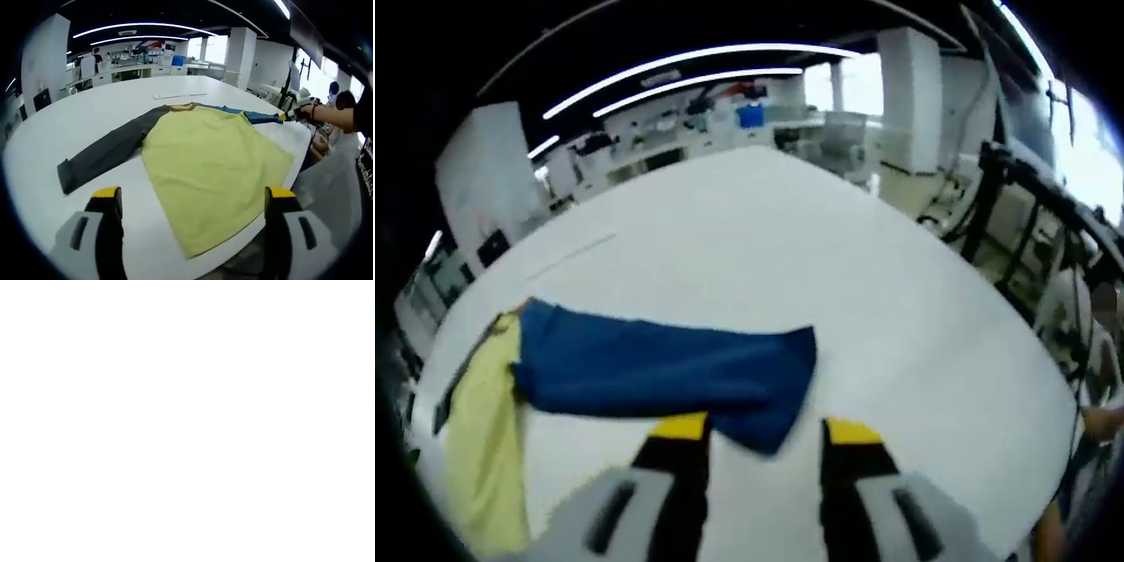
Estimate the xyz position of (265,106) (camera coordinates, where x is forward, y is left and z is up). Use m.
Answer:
(0.651, -0.460, 0.199)

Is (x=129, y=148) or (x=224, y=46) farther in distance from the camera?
(x=224, y=46)

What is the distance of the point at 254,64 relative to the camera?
3.790m

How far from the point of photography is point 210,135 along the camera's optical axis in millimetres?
330

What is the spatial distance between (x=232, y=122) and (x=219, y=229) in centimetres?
33.2

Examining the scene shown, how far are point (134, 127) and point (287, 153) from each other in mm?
475

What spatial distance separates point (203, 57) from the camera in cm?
507.0

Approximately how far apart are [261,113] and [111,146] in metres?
0.580

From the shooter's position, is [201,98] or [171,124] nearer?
[171,124]

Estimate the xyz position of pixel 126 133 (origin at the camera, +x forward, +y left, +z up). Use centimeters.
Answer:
(30.0, 17.6, 1.0)

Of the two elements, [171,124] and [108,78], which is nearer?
[171,124]

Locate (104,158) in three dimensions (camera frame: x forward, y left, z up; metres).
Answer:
(0.221, 0.192, -0.046)

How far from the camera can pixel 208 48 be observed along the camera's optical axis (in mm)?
4700

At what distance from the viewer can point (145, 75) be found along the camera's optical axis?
236.8 cm

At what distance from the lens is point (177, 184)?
0.203 m

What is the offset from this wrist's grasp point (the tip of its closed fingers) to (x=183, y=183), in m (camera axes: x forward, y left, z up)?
(0.081, 0.012, -0.030)

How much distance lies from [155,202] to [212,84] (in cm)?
92.8

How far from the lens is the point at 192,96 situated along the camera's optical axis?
0.593 m

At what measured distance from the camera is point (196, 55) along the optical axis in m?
5.245

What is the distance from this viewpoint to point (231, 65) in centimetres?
369.1

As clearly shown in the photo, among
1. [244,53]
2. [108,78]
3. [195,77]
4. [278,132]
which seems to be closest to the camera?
[278,132]

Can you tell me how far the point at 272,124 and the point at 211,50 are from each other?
5752 millimetres

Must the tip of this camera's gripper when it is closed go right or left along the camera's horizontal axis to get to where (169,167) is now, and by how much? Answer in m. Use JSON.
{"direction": "left", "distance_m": 0.041}

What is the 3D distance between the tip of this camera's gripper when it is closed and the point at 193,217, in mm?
76

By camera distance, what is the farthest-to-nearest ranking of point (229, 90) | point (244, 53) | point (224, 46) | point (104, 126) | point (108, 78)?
1. point (224, 46)
2. point (244, 53)
3. point (108, 78)
4. point (229, 90)
5. point (104, 126)

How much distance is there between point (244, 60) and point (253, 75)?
3.353 feet

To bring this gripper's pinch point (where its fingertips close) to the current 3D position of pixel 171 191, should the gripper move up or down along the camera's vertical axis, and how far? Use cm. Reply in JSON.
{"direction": "down", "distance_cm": 3.9}
